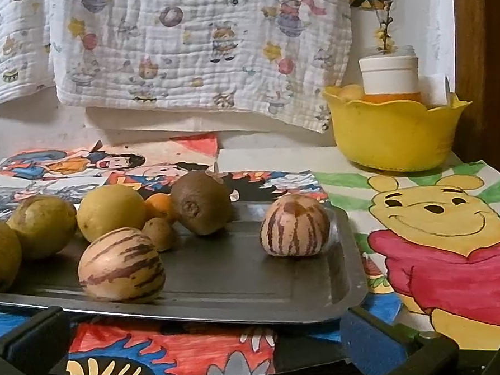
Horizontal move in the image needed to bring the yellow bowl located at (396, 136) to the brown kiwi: left.
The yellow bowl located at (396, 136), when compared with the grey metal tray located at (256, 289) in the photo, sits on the right.
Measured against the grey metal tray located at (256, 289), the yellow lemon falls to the left in the image.
